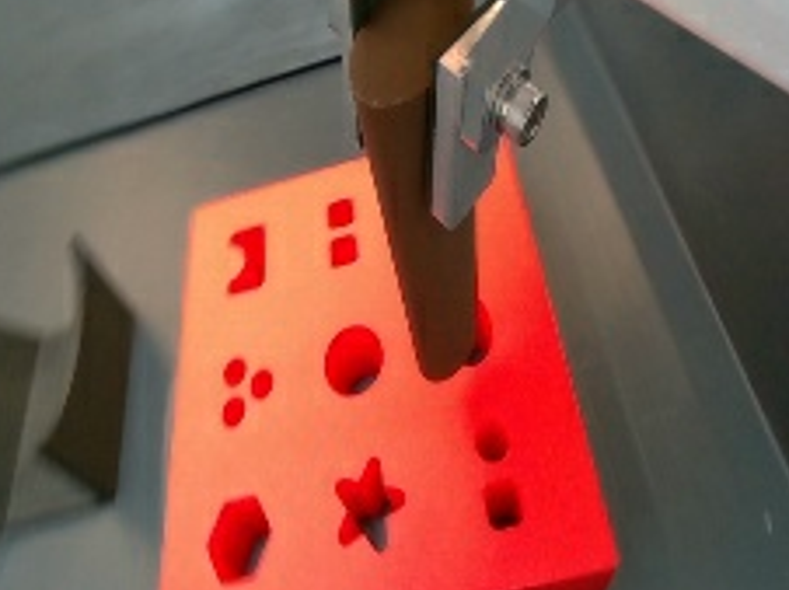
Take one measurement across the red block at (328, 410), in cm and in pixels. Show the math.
Physical span ≈ 22.6 cm
Edge pixels: (172, 443), (562, 361)
Span in pixels = √((562 - 172)² + (443 - 361)²) = 399 px
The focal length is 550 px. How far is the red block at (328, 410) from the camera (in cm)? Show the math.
Depth = focal length × physical span / span in pixels = 550 × 22.6 / 399 = 31.2 cm
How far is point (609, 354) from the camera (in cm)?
34.6
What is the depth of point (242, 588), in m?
0.276
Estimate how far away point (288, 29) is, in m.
0.518
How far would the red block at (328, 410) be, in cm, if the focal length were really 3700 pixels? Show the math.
Depth = focal length × physical span / span in pixels = 3700 × 22.6 / 399 = 209.6 cm
